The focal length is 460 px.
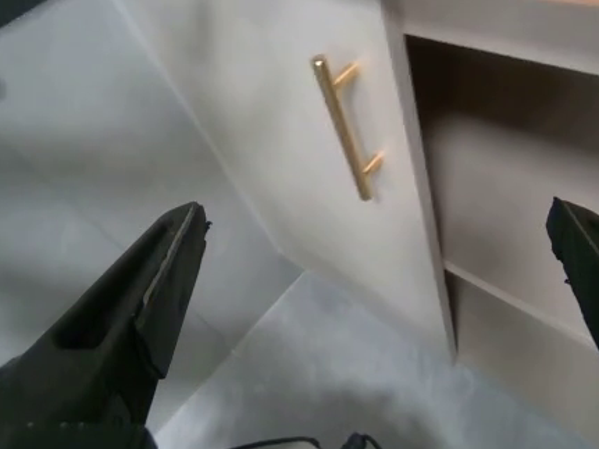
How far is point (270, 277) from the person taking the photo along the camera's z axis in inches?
39.19

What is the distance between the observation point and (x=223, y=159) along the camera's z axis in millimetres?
785

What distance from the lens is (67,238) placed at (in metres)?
0.691

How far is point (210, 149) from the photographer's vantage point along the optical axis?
2.534 feet

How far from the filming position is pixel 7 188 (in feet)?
2.023

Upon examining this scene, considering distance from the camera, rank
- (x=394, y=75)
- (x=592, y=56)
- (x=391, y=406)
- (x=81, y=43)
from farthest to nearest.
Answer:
(x=391, y=406)
(x=81, y=43)
(x=394, y=75)
(x=592, y=56)

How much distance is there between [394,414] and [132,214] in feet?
1.911

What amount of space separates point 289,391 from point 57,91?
2.264 ft

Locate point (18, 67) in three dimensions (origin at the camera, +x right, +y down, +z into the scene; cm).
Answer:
(-32.7, -18.5, 56.6)

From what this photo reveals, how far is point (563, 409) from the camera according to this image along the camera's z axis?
67.5 cm

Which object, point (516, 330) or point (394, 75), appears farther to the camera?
point (516, 330)

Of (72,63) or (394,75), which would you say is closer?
(394,75)

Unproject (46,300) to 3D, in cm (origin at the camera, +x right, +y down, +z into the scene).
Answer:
(-37.4, 11.4, 71.4)

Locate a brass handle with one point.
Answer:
(346, 145)

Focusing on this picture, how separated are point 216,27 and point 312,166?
189mm

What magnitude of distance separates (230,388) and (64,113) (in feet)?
2.205

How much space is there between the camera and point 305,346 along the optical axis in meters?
0.990

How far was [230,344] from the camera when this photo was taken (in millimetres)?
1023
